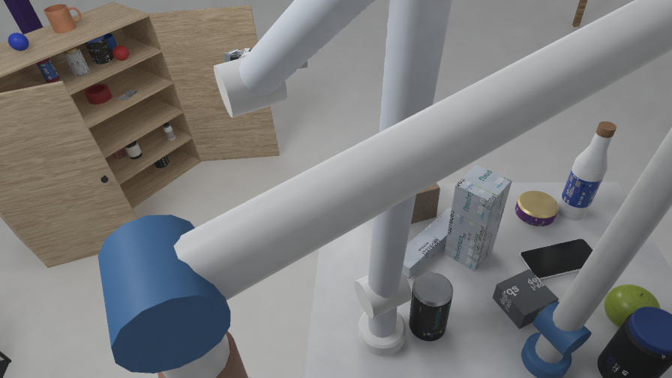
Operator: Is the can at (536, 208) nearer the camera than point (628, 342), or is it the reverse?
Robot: Point (628, 342) is the nearer one.
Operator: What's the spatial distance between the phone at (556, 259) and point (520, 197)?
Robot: Estimated: 159 mm.
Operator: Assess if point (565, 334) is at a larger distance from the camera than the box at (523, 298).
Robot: no
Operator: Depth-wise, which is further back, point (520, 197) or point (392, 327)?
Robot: That's point (520, 197).
